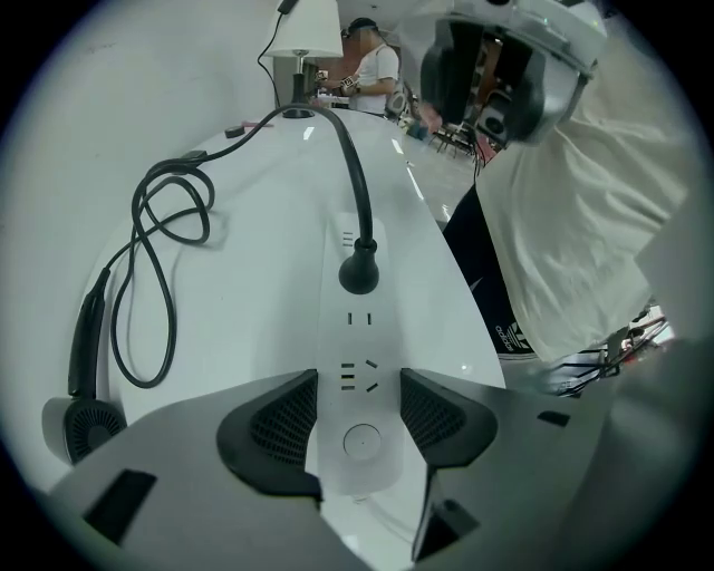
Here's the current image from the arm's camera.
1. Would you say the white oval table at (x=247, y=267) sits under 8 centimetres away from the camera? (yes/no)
No
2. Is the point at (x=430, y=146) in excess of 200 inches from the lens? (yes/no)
No
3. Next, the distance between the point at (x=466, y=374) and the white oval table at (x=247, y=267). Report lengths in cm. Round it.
24 centimetres
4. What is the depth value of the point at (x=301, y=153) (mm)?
250 millimetres
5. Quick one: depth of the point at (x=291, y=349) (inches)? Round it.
5 inches
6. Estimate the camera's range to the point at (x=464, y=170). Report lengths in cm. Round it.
232 centimetres
